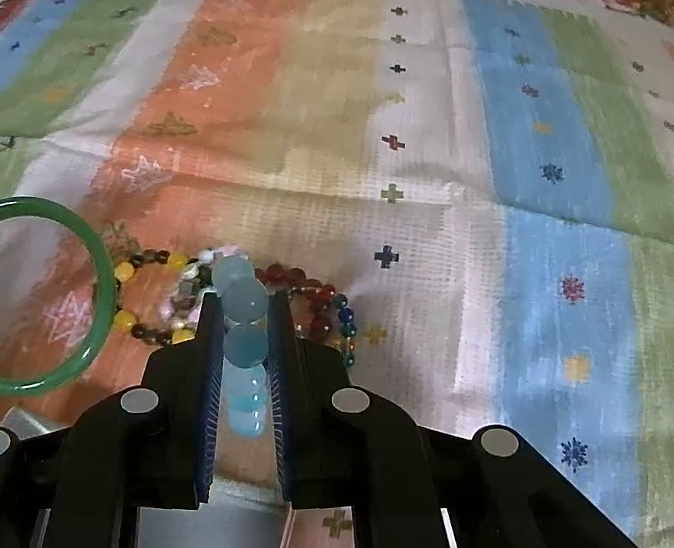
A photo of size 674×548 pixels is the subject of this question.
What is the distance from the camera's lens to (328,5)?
1.630 feet

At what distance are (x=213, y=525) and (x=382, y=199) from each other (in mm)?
244

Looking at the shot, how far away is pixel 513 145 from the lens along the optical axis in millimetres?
390

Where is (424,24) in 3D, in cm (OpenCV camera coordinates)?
(10.9, -27.7, 48.9)

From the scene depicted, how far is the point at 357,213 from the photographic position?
34.0cm

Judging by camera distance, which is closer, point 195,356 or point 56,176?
point 195,356

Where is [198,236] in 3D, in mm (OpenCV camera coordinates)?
(-97, -25, 325)

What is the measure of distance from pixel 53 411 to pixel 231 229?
17.3 cm

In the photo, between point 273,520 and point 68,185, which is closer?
point 273,520

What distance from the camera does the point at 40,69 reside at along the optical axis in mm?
417

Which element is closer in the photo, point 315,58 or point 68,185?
point 68,185

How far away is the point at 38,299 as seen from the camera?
0.915ft

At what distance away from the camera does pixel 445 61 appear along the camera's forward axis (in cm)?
45.0

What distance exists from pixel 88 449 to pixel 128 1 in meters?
0.61

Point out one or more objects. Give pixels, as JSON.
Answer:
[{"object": "pale blue bead bracelet", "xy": [243, 350]}]

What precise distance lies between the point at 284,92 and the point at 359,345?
24.7cm

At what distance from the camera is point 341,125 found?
387 mm

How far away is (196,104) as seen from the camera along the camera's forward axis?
396 mm
